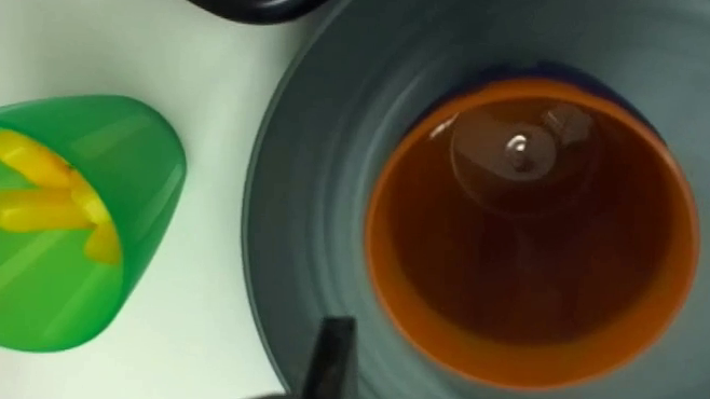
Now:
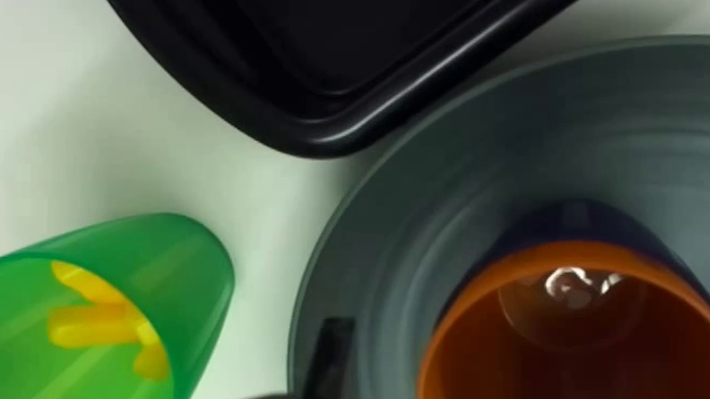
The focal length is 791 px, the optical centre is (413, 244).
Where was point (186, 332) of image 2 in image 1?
[134, 205]
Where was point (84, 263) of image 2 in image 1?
[26, 130]
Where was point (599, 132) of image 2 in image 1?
out of view
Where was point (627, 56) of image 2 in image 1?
out of view
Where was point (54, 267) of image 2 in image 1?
out of view
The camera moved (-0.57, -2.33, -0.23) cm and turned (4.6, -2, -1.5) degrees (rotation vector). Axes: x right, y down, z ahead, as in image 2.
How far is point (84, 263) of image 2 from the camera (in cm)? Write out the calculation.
Match in image 1: (26, 130)
Lens distortion: small
With the camera's turn undone = (26, 130) rotated by (-4.6, 2, 1.5) degrees = (65, 186)
Parallax in y = 186 - 263 = -77 px
Pixels from centre = 186 - 244 = -58 px
Depth = (focal length × move down - pixels from centre × move ahead) / parallax = (791 × (-2.33) - (-58) × (-0.23)) / (-77) = (-1843.03 - 13.34) / (-77) = -1856.37 / (-77) = 24.1 cm
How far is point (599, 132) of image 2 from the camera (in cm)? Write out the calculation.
Match in image 1: out of view, so can't triangulate
Depth by eye ≈ 26.0 cm
